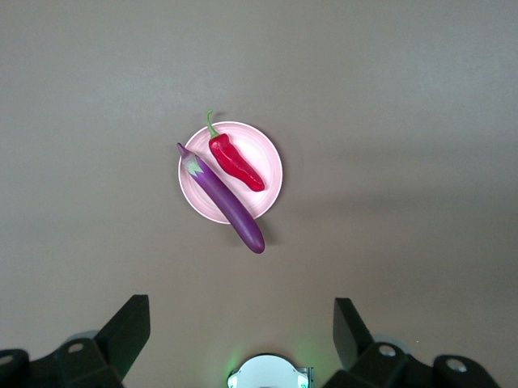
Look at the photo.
Is the purple eggplant seen at column 227, row 202 left or right of the gripper, and by how much? No need to be exact.
Answer: Relative to the jaws, the side-to-side position of the purple eggplant seen at column 227, row 202 is 2 inches to the left.
to point at the red chili pepper seen at column 232, row 163 how must the gripper move in left right and up down
No need to be exact.
Answer: To aim the arm at the red chili pepper seen at column 232, row 163, jog it 2 inches to the left and 3 inches up.
distance camera the purple eggplant seen at column 227, row 202
No need to be exact.
Answer: From where the picture was taken, the purple eggplant seen at column 227, row 202 is about 23 inches away.
The red chili pepper seen at column 232, row 163: how far in front of the fingers, along the direction the hand points? No need to be exact.
Answer: For the fingertips to be even with the red chili pepper seen at column 232, row 163, the arm must advance 16 inches.
